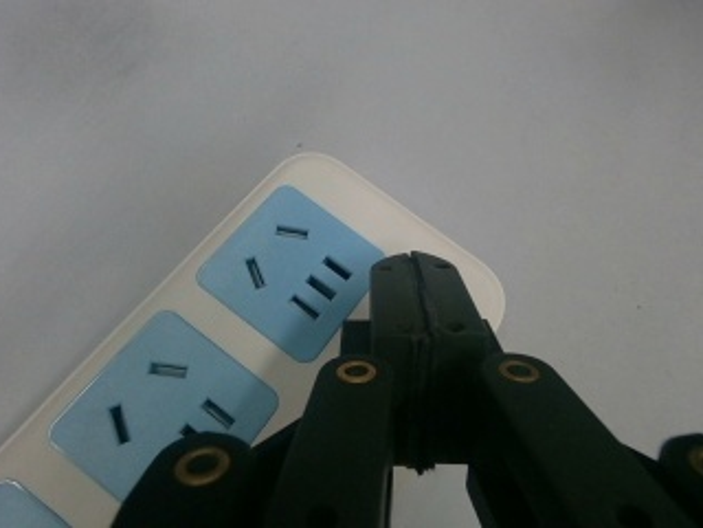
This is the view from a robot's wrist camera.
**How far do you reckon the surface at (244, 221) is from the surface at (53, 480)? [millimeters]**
around 67 mm

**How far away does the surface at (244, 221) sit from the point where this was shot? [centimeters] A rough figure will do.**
around 12 cm

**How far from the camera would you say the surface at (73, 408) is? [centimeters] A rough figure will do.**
around 10 cm

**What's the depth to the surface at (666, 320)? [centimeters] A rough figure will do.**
around 15 cm

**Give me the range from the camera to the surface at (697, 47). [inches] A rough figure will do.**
around 8 in

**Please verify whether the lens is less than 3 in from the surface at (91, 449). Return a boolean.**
false

